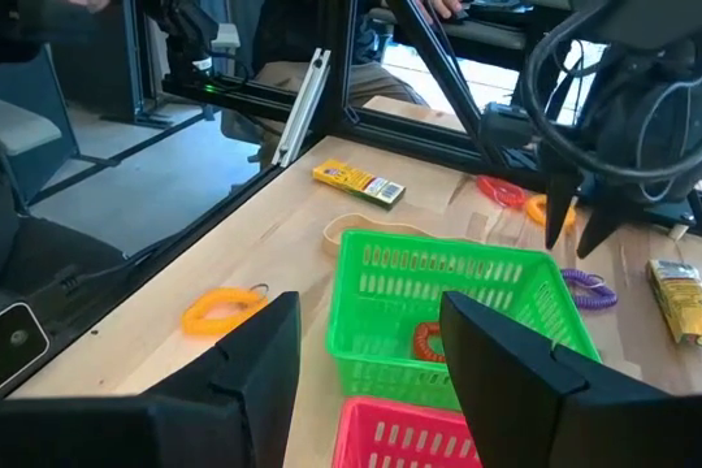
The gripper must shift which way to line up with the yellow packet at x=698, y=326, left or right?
Should be right.

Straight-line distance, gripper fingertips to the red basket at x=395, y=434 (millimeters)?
It measures 127 mm.

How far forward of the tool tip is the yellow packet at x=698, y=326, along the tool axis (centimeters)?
Something like 16.8 cm.

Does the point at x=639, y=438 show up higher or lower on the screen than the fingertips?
The point at x=639, y=438 is lower in the picture.

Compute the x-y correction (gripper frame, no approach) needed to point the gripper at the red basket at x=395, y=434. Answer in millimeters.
Aligning the claw with the red basket at x=395, y=434 in gripper coordinates takes 17 mm to the right and 109 mm down.

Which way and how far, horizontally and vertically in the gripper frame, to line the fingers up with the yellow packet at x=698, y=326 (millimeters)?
It's 254 mm to the right and 117 mm down.

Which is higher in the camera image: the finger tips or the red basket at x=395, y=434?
The finger tips are higher in the camera image.

